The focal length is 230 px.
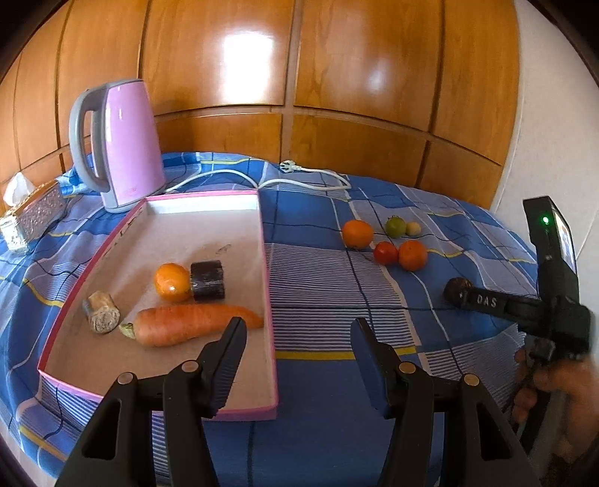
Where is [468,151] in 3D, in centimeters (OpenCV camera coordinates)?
(52.8, -33.9, 50.3)

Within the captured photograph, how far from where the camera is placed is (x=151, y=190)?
0.345m

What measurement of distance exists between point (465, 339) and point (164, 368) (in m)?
0.271

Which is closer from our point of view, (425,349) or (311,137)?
(425,349)

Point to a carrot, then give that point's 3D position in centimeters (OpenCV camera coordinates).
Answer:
(187, 324), at (-7.8, 4.5, 14.7)

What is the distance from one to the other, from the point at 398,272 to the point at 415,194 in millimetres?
358

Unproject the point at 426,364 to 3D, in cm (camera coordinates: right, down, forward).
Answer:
(10.8, 8.7, 15.8)

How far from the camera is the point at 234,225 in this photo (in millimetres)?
297

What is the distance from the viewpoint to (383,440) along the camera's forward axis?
0.109 meters

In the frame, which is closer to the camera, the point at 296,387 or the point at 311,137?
the point at 296,387

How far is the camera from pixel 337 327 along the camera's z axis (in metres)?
0.188

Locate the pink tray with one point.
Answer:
[268, 285]

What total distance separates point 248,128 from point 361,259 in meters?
0.414

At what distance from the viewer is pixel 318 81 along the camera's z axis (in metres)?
0.407

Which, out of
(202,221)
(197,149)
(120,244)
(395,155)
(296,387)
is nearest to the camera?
(296,387)

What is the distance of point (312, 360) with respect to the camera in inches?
6.30

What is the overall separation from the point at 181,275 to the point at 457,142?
741 millimetres

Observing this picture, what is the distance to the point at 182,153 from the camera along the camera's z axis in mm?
466

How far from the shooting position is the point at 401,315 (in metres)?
0.203

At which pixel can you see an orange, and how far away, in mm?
(170, 283), 170 mm
